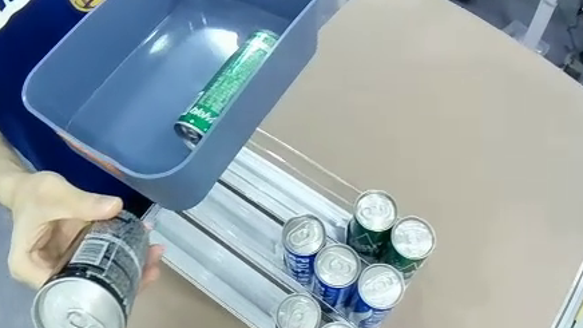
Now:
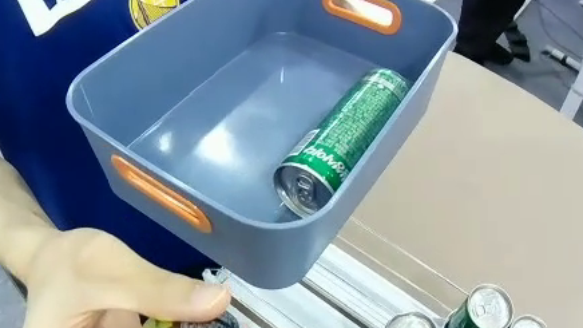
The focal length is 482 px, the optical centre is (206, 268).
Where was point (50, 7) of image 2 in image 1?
[1, 9]
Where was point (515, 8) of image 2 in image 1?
out of view
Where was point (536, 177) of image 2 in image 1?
[462, 91]
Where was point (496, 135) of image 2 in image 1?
[425, 53]
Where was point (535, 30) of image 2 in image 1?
out of view
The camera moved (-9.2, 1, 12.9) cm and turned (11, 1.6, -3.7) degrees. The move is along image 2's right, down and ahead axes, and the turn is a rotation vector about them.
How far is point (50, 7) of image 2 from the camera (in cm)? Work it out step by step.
Match in image 1: (1, 9)
Lens distortion: too large to triangulate
Depth by eye ≈ 35.3 cm
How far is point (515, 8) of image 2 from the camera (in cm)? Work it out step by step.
Match in image 1: out of view, so can't triangulate
Depth by eye ≈ 149.8 cm
